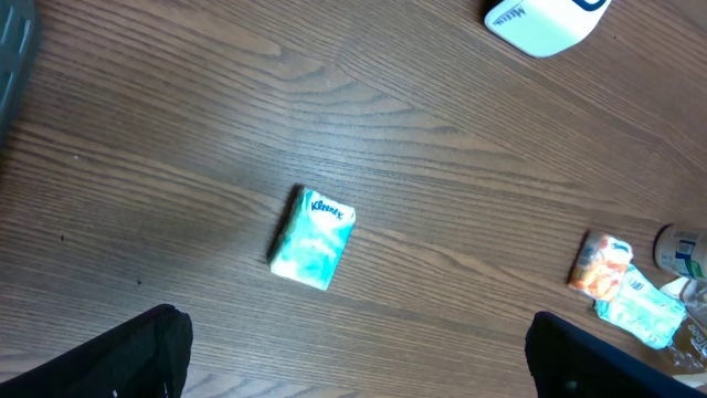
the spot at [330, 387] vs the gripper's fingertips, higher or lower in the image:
Lower.
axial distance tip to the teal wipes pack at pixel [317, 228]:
7.3 inches.
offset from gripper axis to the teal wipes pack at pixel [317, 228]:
Left by 1.2 inches, then down by 3.1 inches.
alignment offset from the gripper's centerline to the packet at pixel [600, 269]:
Right by 11.4 inches, then down by 7.3 inches.
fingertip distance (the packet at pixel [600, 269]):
17.1 inches.
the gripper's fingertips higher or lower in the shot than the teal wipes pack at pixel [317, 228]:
Lower.
